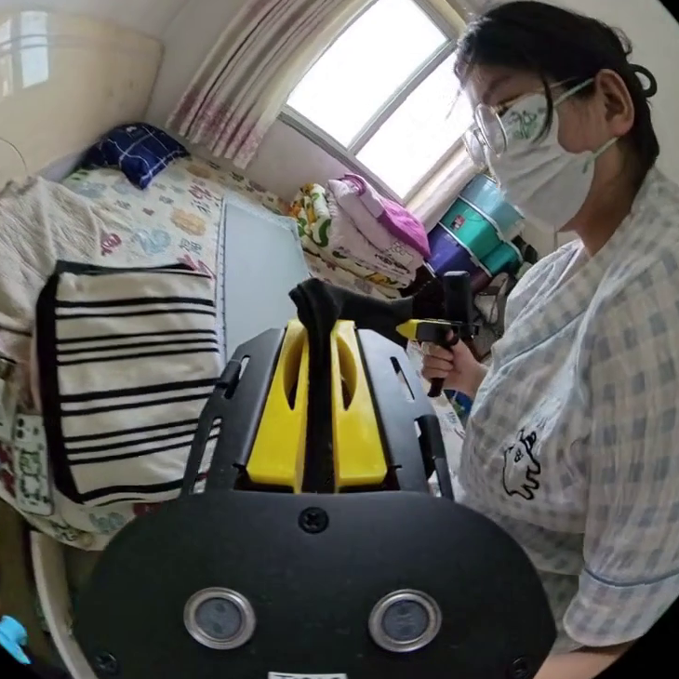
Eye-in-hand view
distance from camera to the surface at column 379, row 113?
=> 229 cm or so.
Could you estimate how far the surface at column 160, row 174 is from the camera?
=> It's 131 cm away.
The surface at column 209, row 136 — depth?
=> Maybe 170 cm.
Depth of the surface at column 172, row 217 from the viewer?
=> 115 cm.
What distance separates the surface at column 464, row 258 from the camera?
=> It's 277 cm away.
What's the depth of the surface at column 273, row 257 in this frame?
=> I'd say 162 cm.
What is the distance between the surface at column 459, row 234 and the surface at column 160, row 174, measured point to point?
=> 308 cm
